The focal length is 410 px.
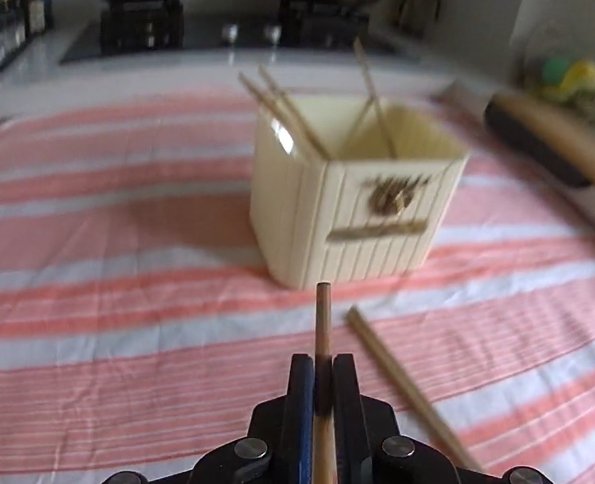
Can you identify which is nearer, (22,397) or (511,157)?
(22,397)

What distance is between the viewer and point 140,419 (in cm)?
24.2

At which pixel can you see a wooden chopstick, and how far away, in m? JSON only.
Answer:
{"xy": [322, 314], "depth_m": 0.158}

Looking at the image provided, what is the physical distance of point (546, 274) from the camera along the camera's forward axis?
1.347 ft

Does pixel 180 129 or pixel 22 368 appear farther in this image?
pixel 180 129

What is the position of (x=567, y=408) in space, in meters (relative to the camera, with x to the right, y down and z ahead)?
(0.233, 0.143, 0.279)

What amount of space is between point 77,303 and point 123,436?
0.125 meters

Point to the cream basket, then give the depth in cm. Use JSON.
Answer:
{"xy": [356, 215], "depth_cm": 31.0}

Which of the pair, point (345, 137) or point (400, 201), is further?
point (345, 137)

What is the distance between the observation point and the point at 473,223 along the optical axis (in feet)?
1.508

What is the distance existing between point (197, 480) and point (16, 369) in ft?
0.889

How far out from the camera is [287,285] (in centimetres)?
35.0

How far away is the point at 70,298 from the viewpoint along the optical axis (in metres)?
0.304

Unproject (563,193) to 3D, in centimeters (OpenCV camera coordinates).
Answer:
(43.3, -8.4, 56.9)

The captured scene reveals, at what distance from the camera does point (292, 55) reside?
72.4cm

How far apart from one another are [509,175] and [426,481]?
62.7cm

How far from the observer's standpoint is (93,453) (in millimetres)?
216

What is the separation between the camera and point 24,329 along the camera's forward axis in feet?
0.896

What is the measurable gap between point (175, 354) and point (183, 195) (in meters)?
0.198
